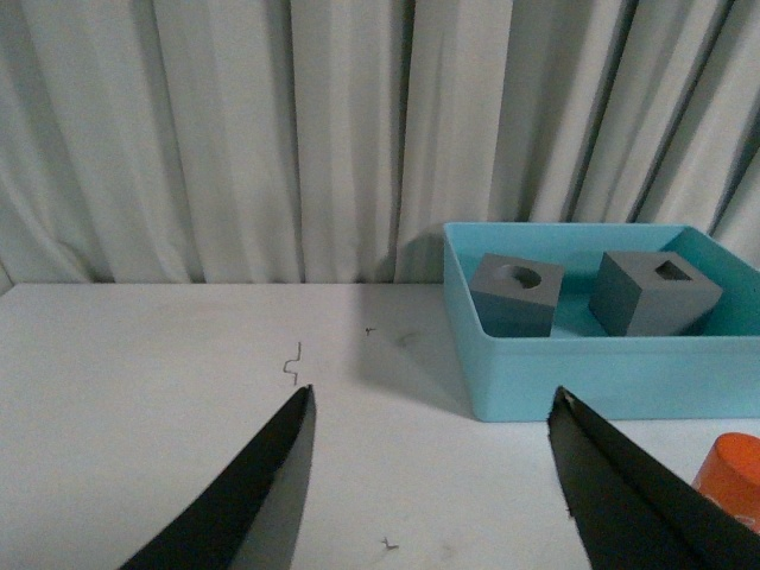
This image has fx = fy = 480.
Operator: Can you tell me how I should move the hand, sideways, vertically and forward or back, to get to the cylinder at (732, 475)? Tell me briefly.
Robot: Approximately 0.213 metres right, 0.178 metres down and 0.120 metres forward.
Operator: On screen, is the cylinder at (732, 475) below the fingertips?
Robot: Yes.
